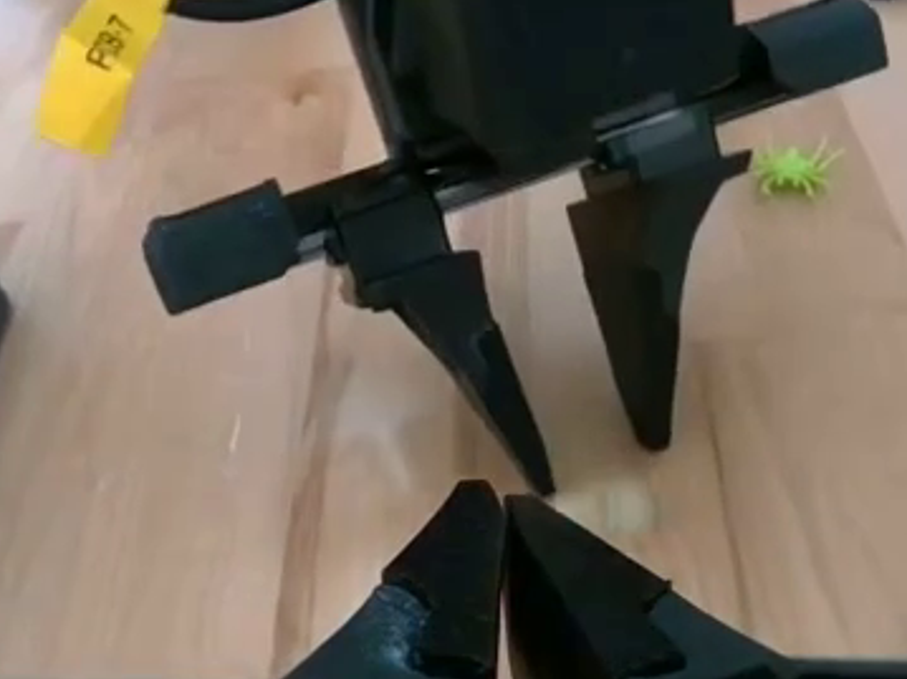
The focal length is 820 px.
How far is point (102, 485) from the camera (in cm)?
25.6
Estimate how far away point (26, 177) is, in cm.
37.1
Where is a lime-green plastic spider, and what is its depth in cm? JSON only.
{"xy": [789, 170], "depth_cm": 27.6}
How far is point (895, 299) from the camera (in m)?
0.242
